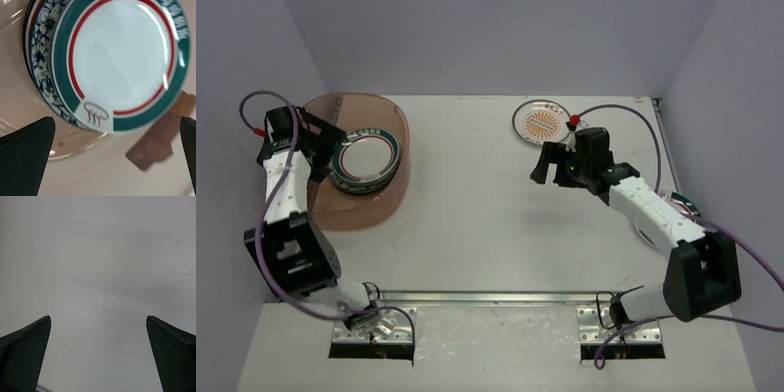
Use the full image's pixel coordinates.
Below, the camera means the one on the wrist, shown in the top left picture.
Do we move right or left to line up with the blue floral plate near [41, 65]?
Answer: left
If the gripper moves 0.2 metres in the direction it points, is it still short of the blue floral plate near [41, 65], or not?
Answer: No
